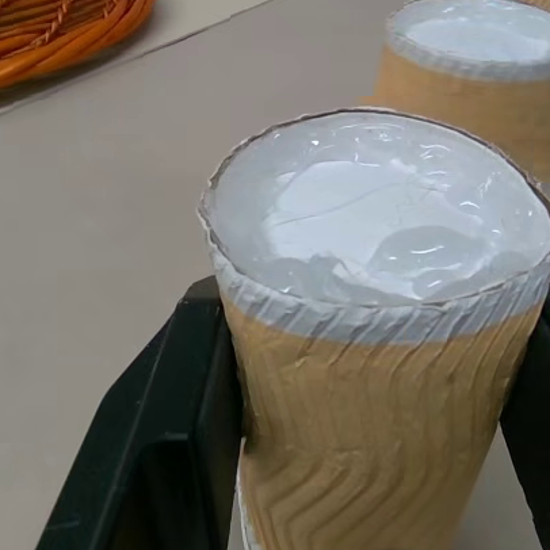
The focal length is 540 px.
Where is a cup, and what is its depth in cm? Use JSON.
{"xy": [385, 248], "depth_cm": 7.3}
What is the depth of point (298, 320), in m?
0.062
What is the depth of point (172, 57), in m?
0.322
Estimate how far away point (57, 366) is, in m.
0.160
